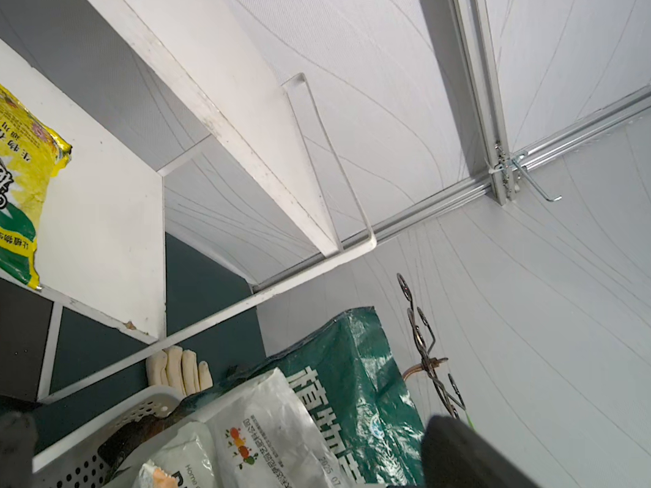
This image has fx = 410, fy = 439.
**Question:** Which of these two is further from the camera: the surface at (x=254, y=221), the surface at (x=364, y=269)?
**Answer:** The surface at (x=364, y=269)

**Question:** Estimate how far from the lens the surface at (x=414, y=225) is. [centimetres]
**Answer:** 97.9 cm

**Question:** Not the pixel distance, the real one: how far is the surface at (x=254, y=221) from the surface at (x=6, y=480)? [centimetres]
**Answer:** 76.7 cm

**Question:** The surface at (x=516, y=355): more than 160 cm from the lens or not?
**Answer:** No

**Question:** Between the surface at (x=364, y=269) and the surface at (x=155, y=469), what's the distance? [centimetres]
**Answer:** 76.8 cm

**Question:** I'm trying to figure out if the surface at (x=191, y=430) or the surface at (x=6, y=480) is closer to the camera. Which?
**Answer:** The surface at (x=6, y=480)

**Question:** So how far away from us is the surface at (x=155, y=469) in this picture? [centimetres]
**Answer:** 24.3 cm

